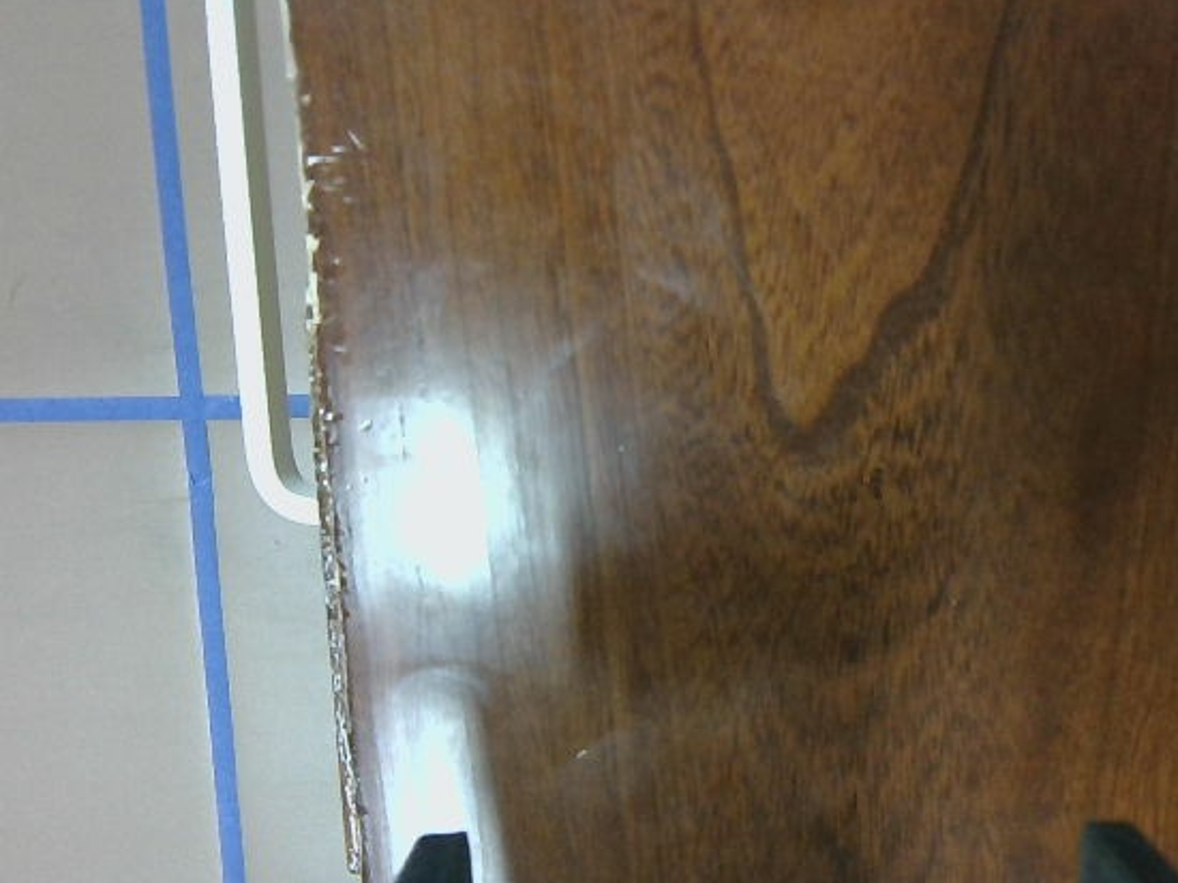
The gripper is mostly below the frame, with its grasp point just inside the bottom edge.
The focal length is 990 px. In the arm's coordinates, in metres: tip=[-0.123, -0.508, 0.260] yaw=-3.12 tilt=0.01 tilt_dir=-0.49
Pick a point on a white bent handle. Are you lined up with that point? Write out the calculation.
White bent handle: at (230, 22)
Where the gripper would land: (751, 726)
Gap right in the picture ≈ -0.125 m
Gap up in the picture ≈ 0.168 m
Picture right, in the arm's axes = (cos(yaw), sin(yaw)) = (cos(-3.12), sin(-3.12)) = (-1.000, -0.022)
Picture up, in the arm's axes = (-sin(yaw), cos(yaw)) = (0.022, -1.000)
Move = gap right × picture right + gap up × picture up = -0.125 × (-1.000, -0.022) + 0.168 × (0.022, -1.000) = (0.129, -0.165) m
Goal = tip + move = (-0.123, -0.508) + (0.129, -0.165) = (0.006, -0.673) m
Distance to move = √(0.129² + (-0.165)²) = 0.209 m
Lined up (within 0.02 m)? 0.209 ≥ 0.02, so no
